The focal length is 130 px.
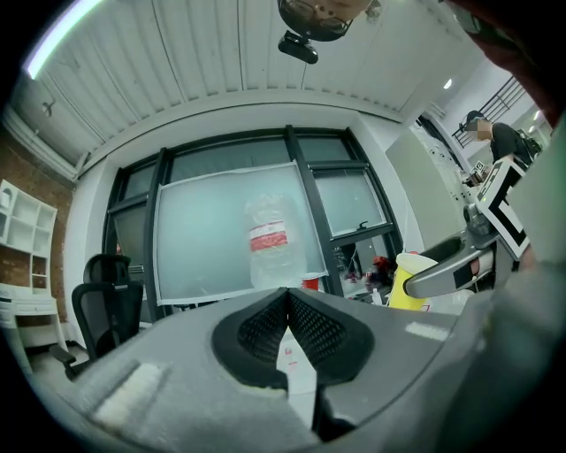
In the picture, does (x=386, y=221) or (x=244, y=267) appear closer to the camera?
(x=244, y=267)

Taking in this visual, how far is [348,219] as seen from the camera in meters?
1.29

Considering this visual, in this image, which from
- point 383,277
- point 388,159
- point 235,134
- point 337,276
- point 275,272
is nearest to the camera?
point 275,272

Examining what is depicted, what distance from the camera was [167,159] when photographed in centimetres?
129.0

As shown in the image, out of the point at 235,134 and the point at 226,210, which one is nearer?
the point at 226,210

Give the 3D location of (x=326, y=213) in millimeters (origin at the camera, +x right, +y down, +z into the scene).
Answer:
(424, -104, 1279)

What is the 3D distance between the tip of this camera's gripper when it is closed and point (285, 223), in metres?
0.45

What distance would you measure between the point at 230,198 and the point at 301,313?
1297 millimetres

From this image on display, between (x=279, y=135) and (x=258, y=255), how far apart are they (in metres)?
1.65

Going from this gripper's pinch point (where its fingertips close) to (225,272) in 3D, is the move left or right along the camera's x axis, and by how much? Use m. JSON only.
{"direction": "left", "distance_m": 0.506}

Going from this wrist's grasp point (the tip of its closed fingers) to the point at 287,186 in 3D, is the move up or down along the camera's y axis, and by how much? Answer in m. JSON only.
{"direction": "up", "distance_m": 0.441}

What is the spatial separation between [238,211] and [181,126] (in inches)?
49.50

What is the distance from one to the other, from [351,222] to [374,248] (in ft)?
1.95

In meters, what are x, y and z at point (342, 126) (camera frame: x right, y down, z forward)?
(0.840, -1.404, 1.561)

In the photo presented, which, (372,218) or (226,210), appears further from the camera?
(372,218)

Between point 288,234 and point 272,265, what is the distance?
140 mm

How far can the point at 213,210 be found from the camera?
46.53 inches

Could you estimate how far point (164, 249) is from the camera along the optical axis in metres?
1.03

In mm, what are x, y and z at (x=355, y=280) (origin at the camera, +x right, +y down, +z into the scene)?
(837, 651, 1373)

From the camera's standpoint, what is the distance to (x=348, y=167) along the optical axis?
1387mm

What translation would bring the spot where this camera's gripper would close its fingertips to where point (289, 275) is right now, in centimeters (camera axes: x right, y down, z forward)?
(1.4, 14.7, 38.8)

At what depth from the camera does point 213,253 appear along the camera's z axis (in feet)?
3.55

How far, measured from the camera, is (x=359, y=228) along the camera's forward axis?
1248 mm

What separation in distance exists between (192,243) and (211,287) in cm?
43.1

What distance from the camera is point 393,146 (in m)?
1.05

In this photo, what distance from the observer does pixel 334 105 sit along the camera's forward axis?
51.69 inches

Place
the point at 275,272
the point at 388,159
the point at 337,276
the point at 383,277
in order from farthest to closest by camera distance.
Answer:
the point at 383,277
the point at 388,159
the point at 337,276
the point at 275,272
